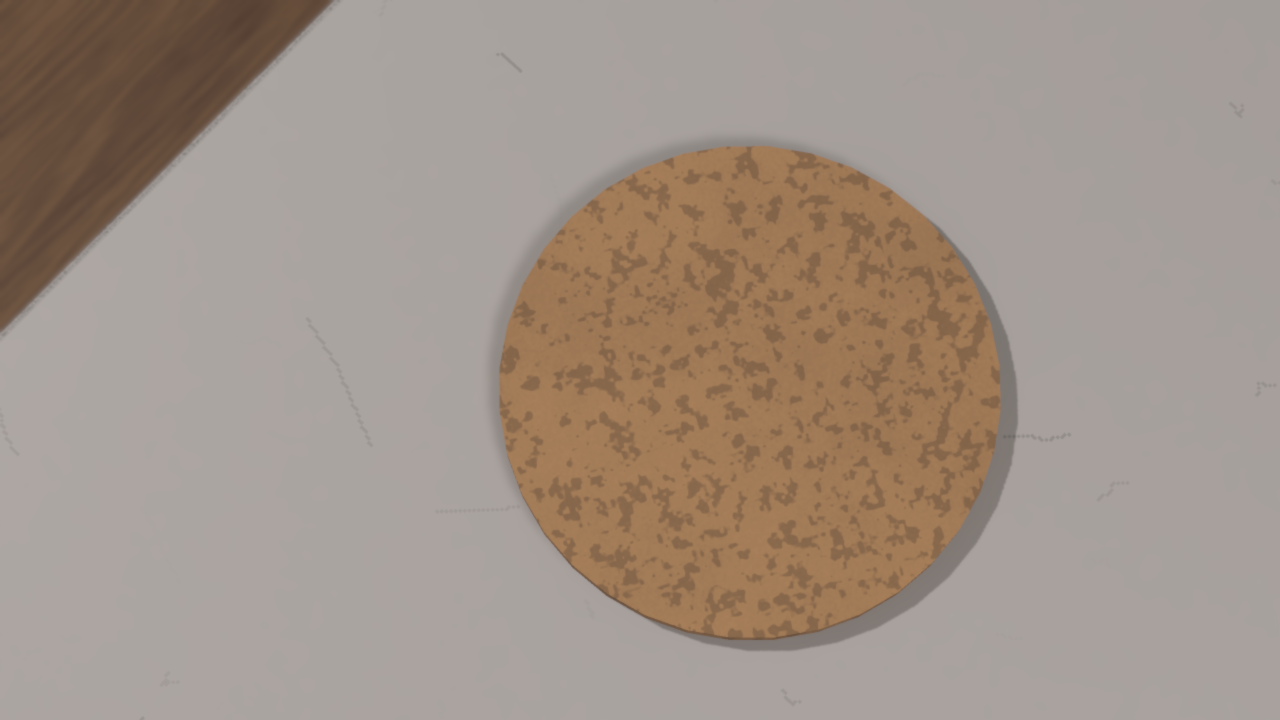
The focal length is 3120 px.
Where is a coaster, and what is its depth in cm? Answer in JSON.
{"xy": [749, 392], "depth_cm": 58.6}
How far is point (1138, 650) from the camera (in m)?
0.580
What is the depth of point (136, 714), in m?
0.577
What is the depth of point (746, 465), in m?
0.583
